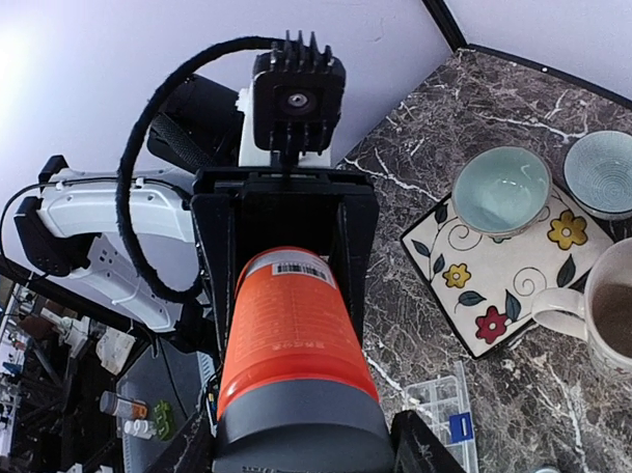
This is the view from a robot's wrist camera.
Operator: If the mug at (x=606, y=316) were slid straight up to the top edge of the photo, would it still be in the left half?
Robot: No.
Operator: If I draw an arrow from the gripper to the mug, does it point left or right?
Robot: Right.
